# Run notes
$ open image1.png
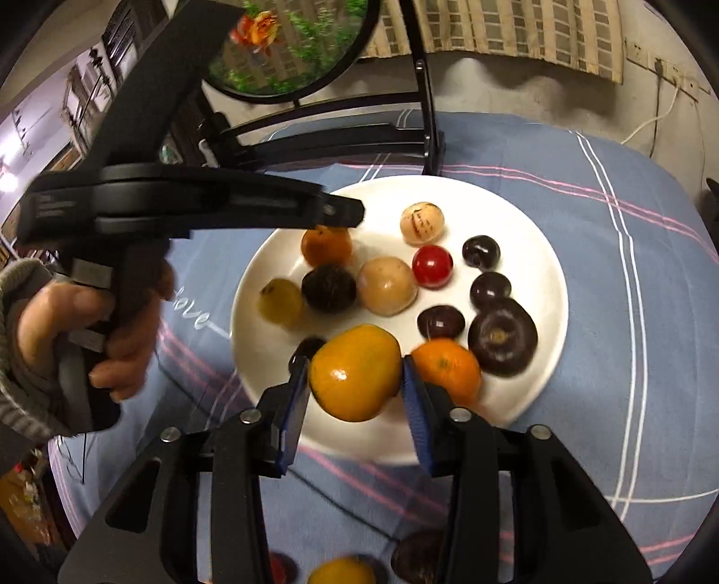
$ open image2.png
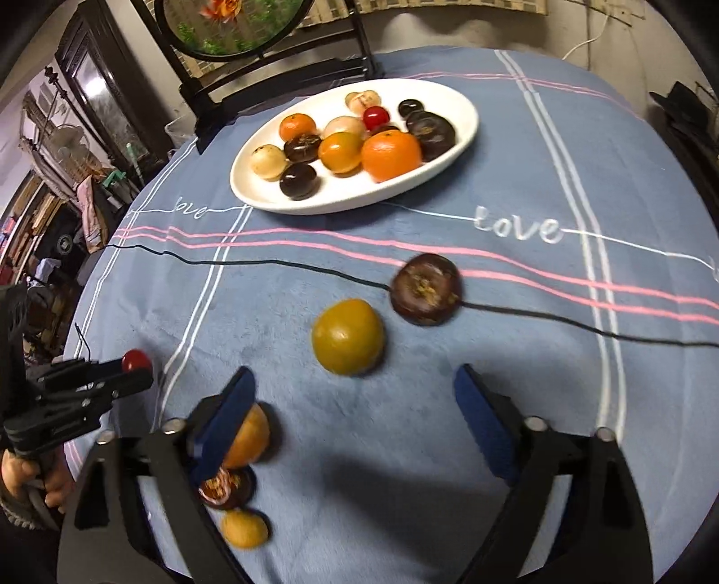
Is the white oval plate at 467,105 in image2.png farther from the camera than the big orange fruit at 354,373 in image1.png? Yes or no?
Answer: yes
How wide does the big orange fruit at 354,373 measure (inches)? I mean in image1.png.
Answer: 1.6 inches
